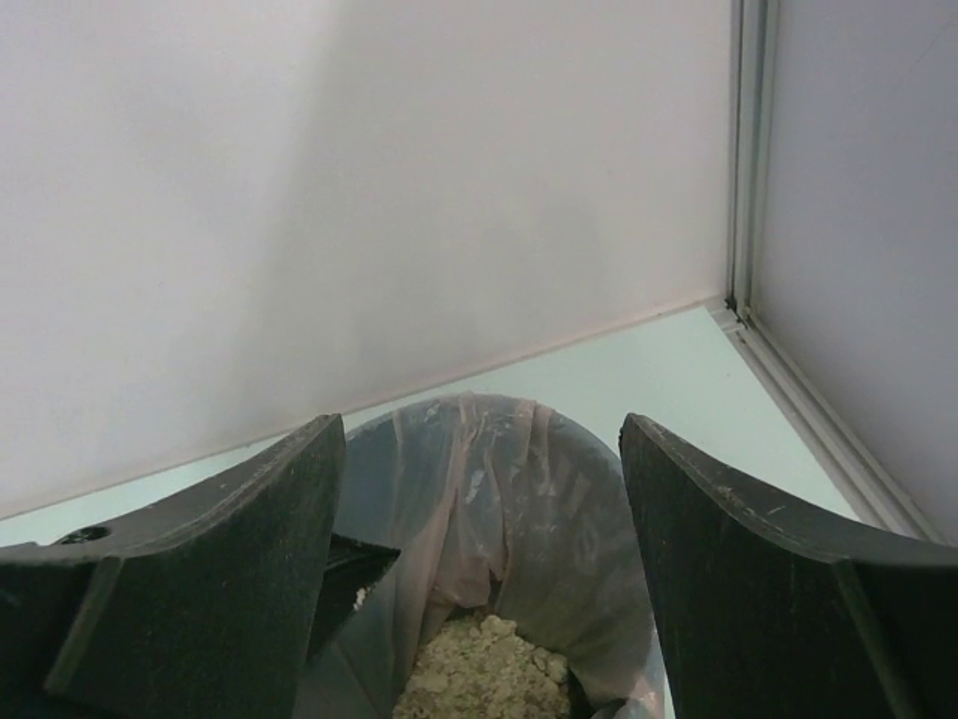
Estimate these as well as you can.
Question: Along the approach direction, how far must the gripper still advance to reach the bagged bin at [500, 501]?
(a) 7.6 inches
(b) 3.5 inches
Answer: b

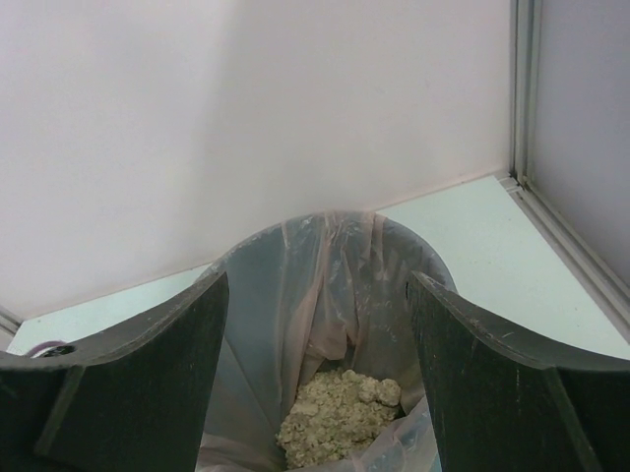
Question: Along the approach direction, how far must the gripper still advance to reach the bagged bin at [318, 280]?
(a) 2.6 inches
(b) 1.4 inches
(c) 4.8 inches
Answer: c

